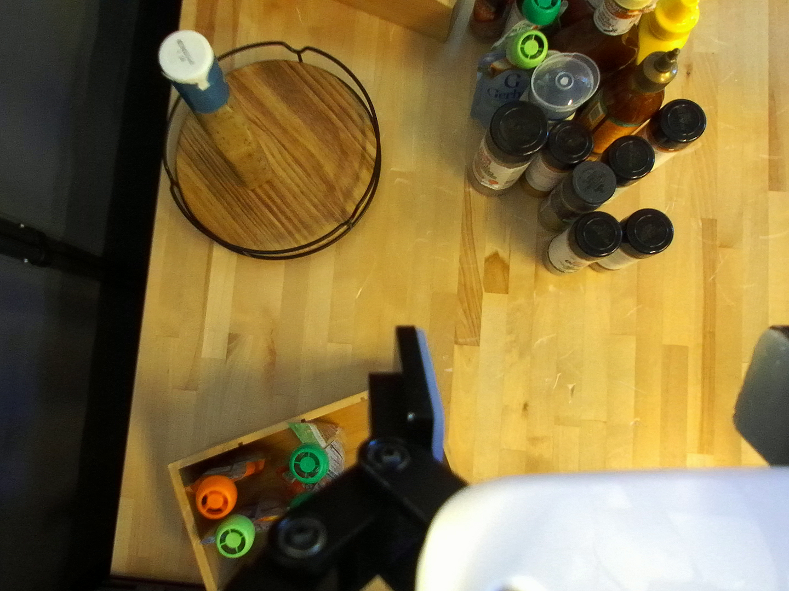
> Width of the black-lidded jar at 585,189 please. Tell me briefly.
My estimate is 3.9 centimeters.
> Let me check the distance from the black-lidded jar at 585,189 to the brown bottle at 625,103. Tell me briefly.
approx 9.4 centimeters
